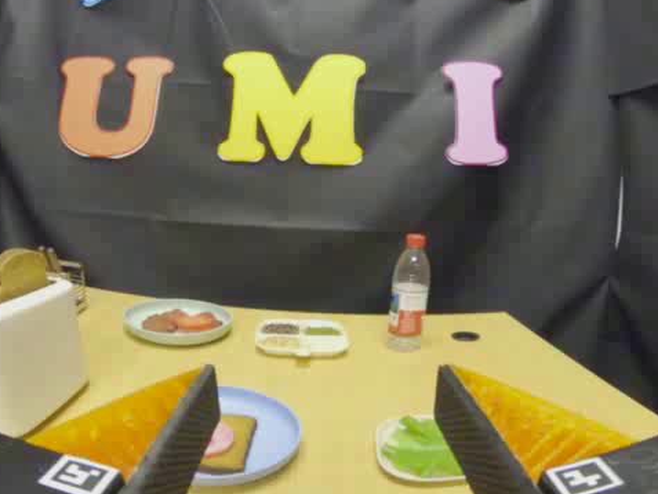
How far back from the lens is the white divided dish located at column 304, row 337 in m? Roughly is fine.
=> around 0.79 m
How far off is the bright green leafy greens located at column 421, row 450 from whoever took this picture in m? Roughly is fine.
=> around 0.43 m
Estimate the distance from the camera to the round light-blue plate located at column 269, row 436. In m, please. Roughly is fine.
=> around 0.45 m
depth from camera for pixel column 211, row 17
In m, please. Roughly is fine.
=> around 0.98 m
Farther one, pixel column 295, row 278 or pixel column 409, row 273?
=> pixel column 295, row 278
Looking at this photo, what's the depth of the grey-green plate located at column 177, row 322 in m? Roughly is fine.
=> around 0.78 m
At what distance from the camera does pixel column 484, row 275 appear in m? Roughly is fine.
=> around 1.13 m
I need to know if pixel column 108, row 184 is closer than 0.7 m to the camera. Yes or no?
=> no
